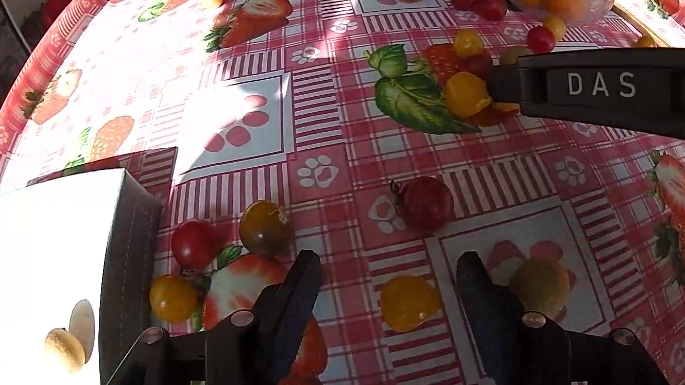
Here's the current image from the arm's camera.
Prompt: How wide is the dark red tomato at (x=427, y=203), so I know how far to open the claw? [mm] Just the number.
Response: 23

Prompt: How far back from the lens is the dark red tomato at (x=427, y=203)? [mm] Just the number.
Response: 121

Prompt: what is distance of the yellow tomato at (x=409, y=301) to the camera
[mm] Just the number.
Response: 104

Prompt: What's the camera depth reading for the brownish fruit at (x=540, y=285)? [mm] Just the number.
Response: 102

